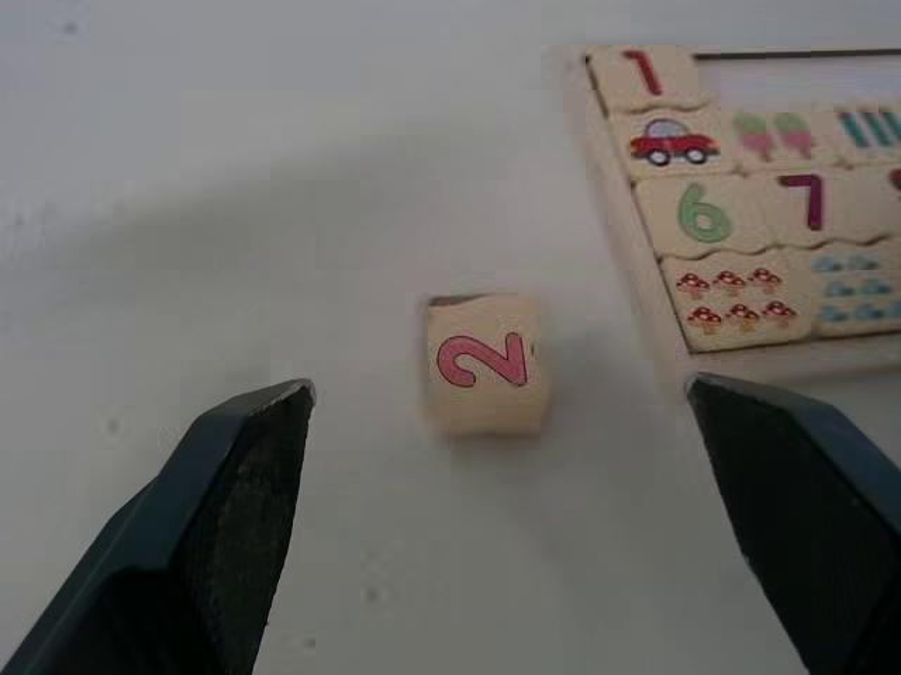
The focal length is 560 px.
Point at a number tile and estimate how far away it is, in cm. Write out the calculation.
Pixel: (489, 387)
Opposite edges: (428, 366), (542, 362)
Size in pixels = sqrt((542 - 428)**2 + (366 - 362)**2) = 114 px
Real size ~ 2.8 cm
Depth = focal length * real size / size in pixels = 560 * 2.8 / 114 = 13.8 cm
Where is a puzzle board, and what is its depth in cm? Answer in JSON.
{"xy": [755, 214], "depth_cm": 15.8}
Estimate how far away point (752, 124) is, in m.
0.17
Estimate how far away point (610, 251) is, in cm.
15.5
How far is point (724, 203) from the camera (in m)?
0.16
